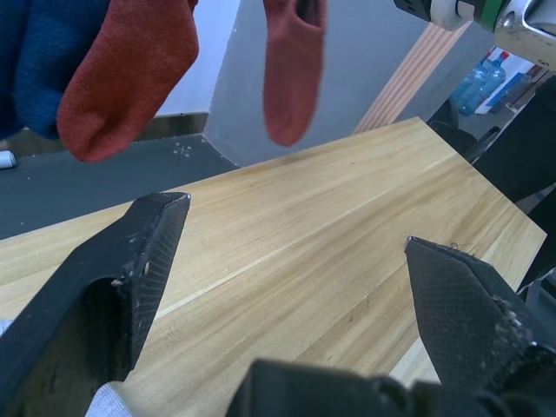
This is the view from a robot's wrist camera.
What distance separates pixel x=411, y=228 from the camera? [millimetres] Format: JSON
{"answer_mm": 387}

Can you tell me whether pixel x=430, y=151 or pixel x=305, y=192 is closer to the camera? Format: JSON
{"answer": "pixel x=305, y=192"}

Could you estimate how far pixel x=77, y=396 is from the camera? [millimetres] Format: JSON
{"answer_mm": 61}

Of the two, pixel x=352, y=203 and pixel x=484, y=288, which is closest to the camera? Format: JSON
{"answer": "pixel x=484, y=288"}

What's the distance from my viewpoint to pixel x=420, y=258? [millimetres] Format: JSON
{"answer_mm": 100}

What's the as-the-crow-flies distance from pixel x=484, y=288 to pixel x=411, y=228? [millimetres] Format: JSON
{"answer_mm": 334}

